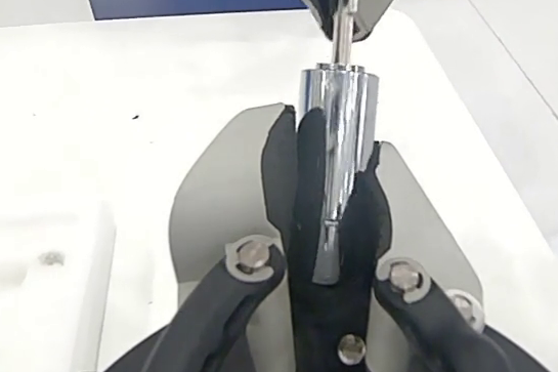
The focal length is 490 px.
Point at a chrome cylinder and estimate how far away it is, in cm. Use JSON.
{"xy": [342, 93], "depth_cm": 11.0}
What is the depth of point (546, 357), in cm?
35.8
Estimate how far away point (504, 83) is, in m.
1.611
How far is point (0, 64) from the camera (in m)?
0.551
